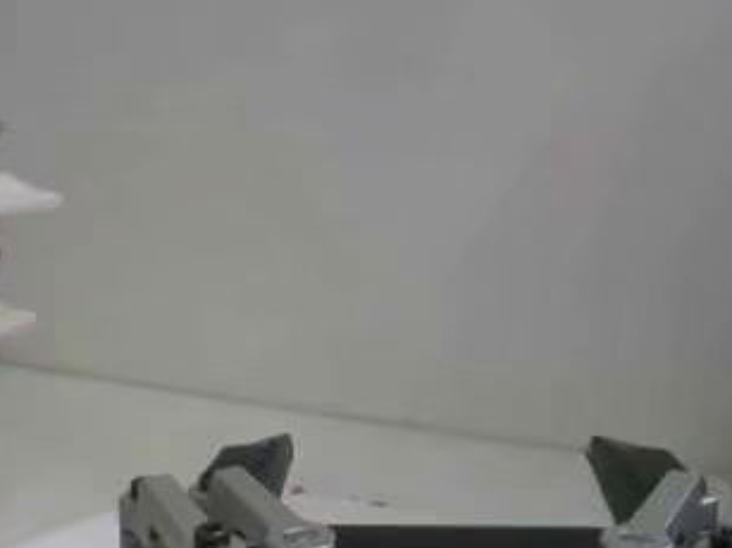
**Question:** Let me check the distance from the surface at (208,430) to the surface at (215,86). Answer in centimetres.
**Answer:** Straight line: 27.6 centimetres.

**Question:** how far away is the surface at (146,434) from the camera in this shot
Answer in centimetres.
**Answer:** That's 59.1 centimetres.

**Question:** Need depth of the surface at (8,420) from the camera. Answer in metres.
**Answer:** 0.590 metres, roughly.

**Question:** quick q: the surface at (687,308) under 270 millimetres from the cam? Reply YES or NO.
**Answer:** NO.

